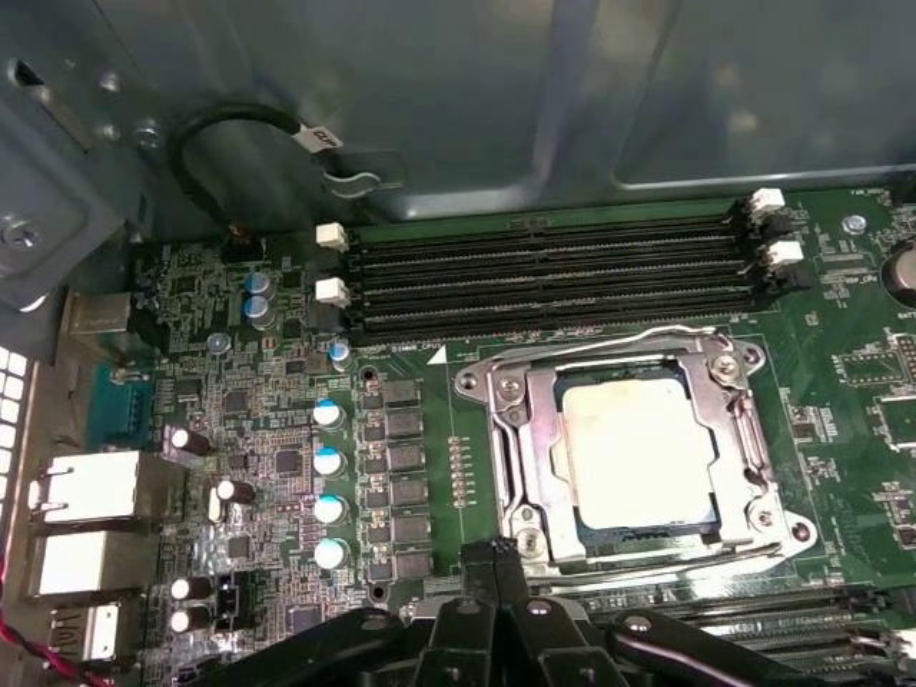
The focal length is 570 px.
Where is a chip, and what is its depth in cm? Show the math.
Location: (405, 457)
Endpoints: (388, 457), (424, 457)
Span in pixels = 424 − 388 = 36 px
Real span ≈ 1.1 cm
Distance = focal length × real span ÷ span in pixels = 570 × 1.1 ÷ 36 = 17.4 cm
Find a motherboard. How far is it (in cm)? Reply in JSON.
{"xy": [348, 451], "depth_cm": 17.7}
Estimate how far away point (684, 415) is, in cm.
17.3
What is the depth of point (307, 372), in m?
0.184
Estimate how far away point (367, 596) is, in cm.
16.3
